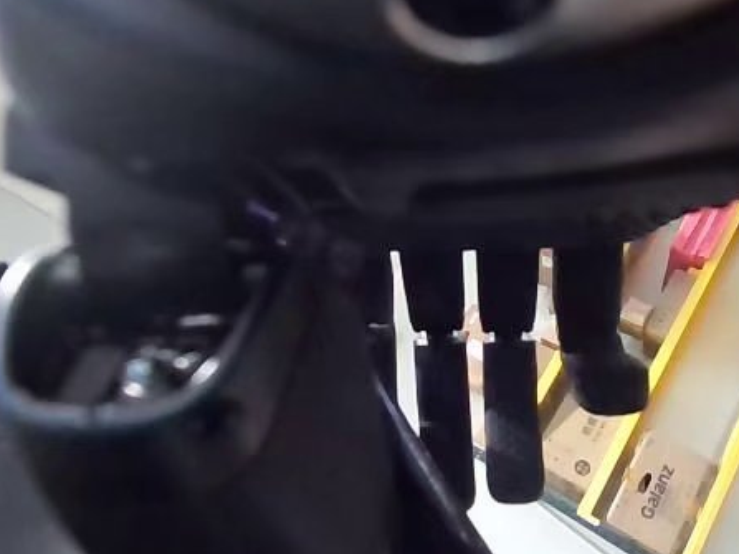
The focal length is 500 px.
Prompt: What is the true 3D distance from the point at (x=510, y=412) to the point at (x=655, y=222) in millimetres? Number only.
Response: 82

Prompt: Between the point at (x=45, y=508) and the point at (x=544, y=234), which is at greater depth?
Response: point at (x=45, y=508)

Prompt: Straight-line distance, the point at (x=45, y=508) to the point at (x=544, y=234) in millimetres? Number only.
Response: 181

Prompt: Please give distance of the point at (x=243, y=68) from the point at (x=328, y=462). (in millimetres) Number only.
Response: 44

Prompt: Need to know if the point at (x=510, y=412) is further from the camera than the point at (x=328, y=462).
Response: Yes.

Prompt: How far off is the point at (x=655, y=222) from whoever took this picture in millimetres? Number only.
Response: 63

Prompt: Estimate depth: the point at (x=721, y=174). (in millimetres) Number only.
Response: 54

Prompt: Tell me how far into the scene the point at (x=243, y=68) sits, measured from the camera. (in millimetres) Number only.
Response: 48

